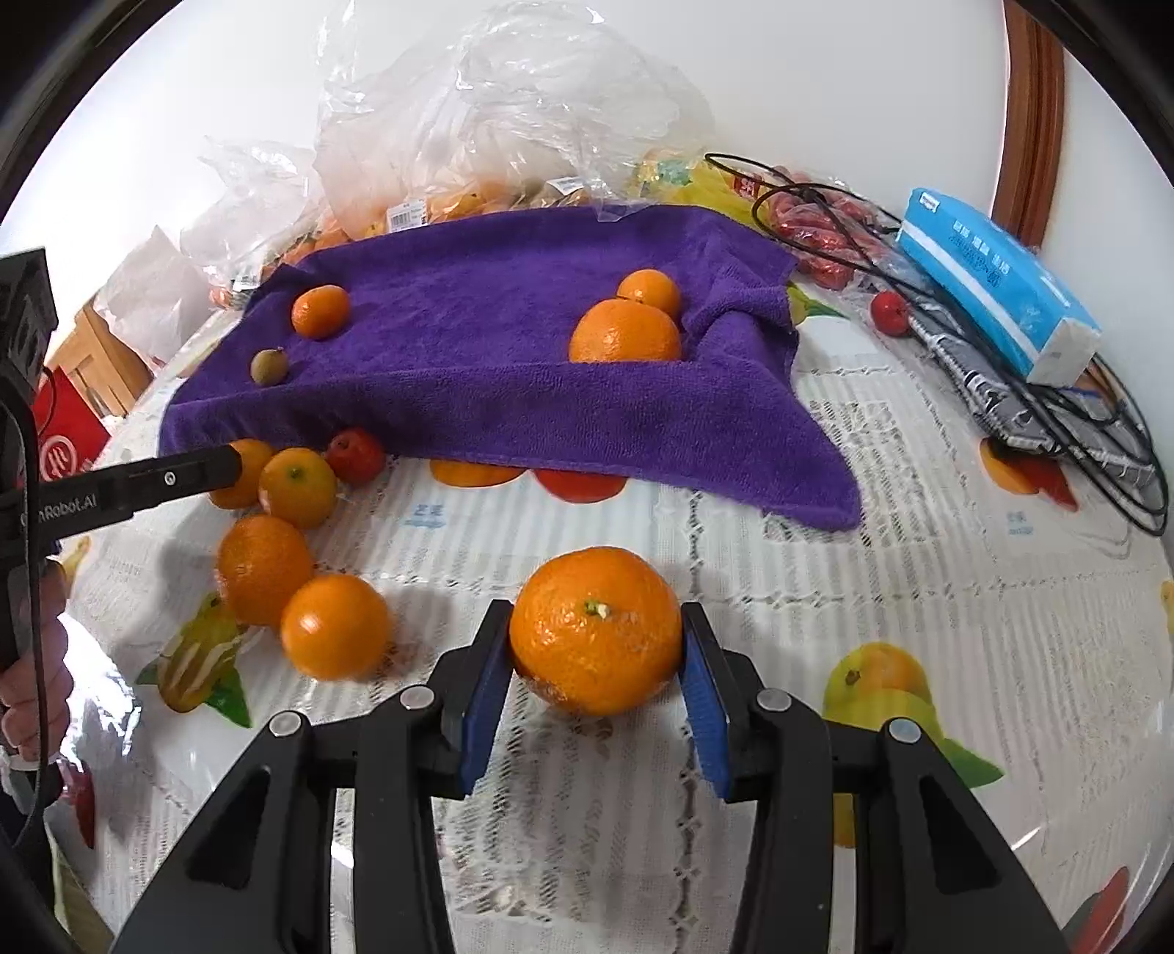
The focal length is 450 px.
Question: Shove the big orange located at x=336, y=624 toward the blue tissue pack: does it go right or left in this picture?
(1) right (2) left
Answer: 1

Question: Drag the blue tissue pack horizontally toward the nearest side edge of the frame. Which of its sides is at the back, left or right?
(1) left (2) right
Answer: 1

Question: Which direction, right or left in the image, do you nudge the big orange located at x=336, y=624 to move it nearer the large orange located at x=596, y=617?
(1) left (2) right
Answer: 2

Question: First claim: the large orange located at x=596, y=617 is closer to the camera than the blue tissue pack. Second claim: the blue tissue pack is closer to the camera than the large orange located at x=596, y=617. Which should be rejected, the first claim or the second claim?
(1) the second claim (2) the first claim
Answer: 1

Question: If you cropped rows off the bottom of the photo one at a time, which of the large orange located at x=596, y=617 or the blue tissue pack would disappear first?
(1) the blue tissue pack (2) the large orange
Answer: 2

